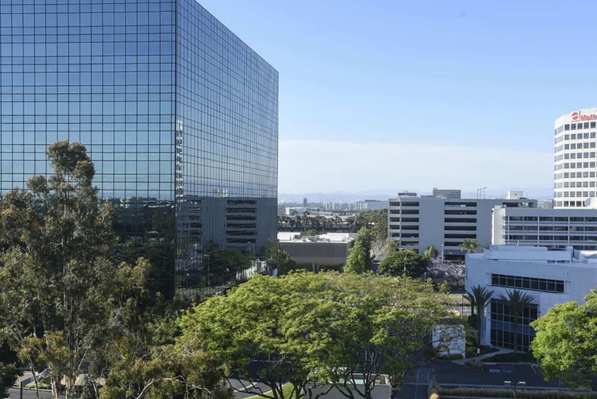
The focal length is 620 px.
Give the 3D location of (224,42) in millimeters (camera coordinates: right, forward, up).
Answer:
(-9462, 81062, 20161)

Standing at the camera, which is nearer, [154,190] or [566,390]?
[566,390]

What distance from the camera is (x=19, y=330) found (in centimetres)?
2792

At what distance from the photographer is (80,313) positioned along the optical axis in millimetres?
27293

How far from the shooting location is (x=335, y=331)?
39.6 m

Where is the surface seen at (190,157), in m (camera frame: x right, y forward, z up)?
(-11.99, 70.07, 4.68)

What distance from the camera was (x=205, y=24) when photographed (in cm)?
7420

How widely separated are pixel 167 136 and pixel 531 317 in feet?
143

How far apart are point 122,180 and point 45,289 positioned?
134 ft

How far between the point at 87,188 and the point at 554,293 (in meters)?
51.9

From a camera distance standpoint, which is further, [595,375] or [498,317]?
[498,317]

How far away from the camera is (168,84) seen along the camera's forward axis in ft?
218

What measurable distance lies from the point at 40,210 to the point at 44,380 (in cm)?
919

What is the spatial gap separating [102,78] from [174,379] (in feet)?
159

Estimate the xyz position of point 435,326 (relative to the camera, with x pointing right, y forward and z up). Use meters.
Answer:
(9.82, 43.95, -9.13)

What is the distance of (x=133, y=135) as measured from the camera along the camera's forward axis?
6705cm

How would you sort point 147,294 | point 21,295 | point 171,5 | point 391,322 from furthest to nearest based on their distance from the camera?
point 171,5, point 391,322, point 147,294, point 21,295

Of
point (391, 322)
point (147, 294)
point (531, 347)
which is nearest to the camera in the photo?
point (147, 294)

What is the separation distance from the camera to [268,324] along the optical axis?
40.6 m

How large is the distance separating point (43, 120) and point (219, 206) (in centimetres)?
2213

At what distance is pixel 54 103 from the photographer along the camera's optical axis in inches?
2695

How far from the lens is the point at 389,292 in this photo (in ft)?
151

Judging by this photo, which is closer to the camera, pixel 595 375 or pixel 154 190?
pixel 595 375
